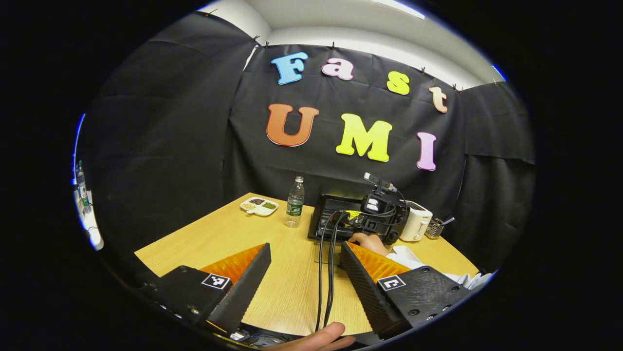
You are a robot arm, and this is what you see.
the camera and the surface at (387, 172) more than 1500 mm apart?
no
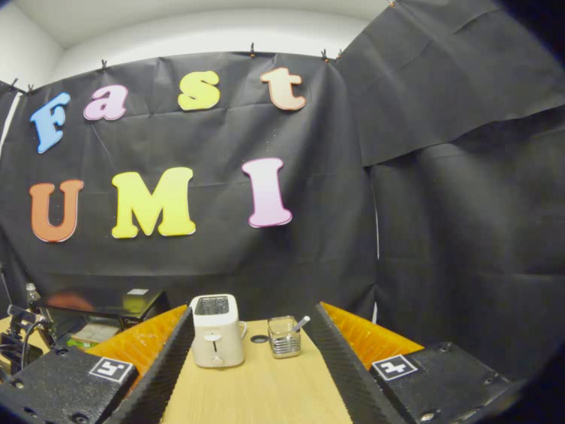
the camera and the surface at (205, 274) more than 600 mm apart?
yes
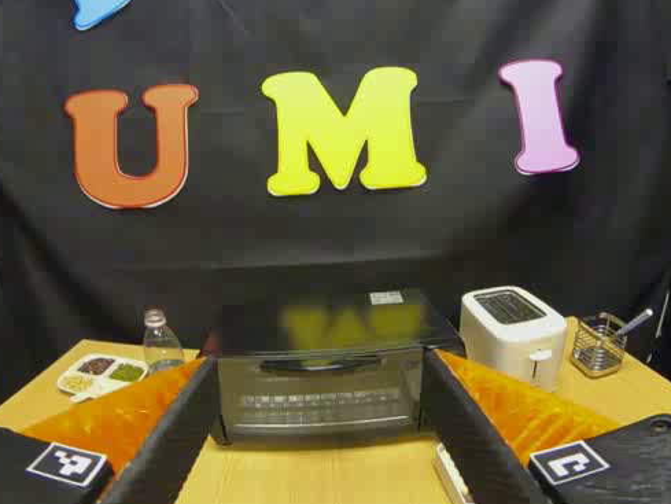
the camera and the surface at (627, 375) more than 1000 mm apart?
no
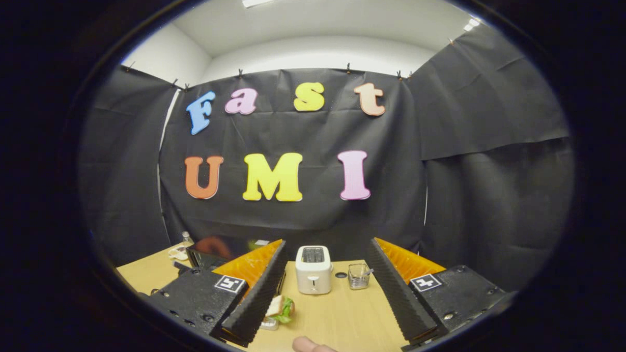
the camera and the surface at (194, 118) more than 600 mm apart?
yes
